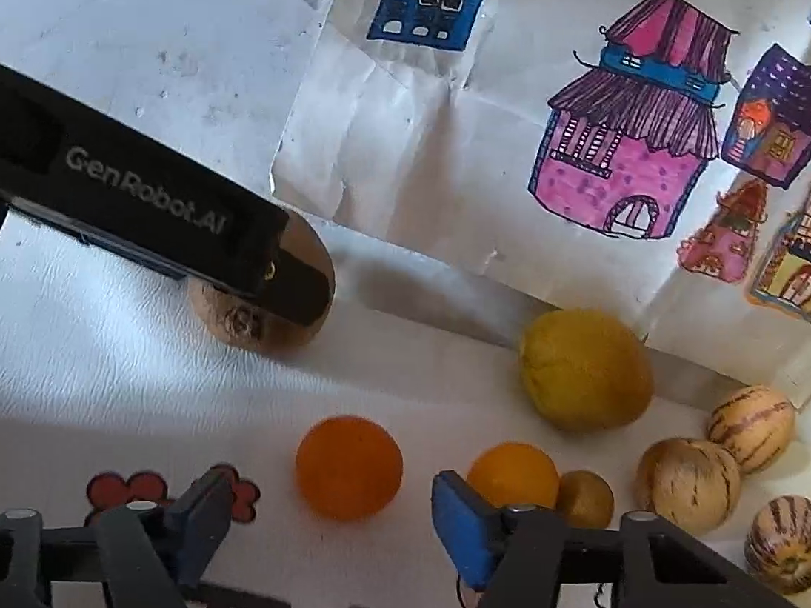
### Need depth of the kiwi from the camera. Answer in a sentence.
It's 7.5 in away.

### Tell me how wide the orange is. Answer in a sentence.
It measures about 1.4 in.

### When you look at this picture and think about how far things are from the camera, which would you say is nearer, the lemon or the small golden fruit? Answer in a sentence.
The small golden fruit is nearer the lens.

